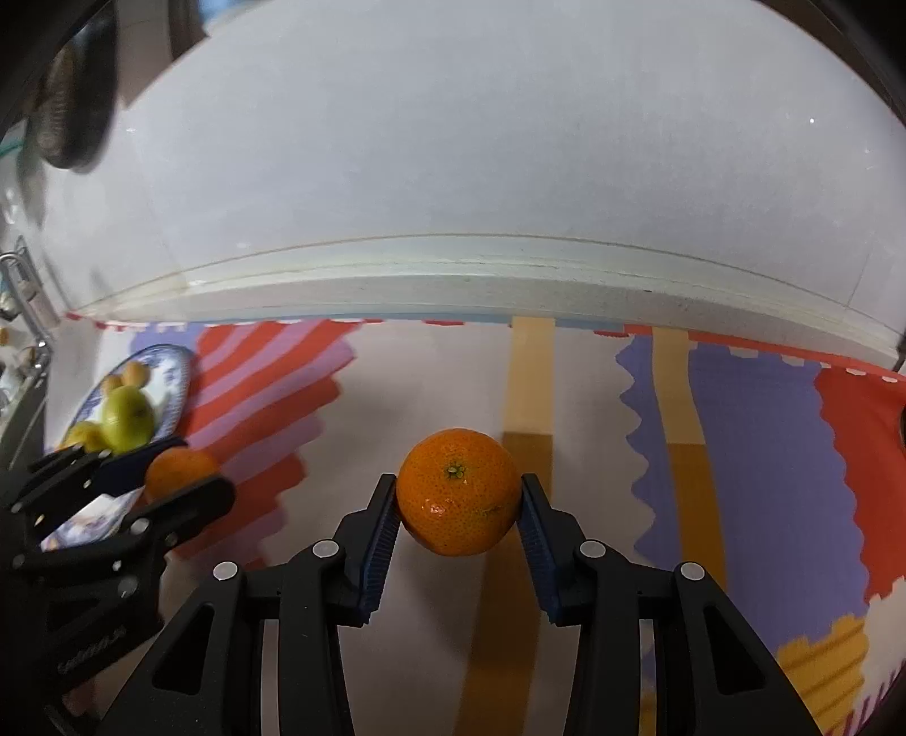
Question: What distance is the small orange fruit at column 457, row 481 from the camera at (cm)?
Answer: That's 9.6 centimeters.

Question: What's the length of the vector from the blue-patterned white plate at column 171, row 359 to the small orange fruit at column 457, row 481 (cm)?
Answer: Approximately 29.2 centimeters.

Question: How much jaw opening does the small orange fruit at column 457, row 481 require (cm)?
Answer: About 3.8 centimeters, judging by the image.

